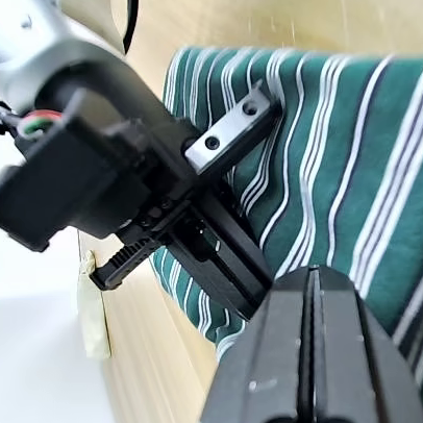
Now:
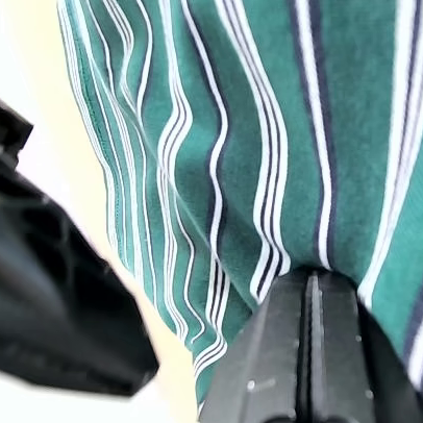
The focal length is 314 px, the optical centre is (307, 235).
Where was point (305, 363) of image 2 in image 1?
on the gripper
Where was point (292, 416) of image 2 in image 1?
on the gripper
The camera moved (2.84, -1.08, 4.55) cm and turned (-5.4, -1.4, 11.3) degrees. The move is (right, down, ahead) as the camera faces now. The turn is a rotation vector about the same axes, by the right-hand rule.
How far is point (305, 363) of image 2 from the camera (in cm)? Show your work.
Match in image 1: it moves with the camera, so can't triangulate
Depth ≈ 6.0 cm
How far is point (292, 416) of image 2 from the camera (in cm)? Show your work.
Match in image 1: it moves with the camera, so can't triangulate
Depth ≈ 5.1 cm
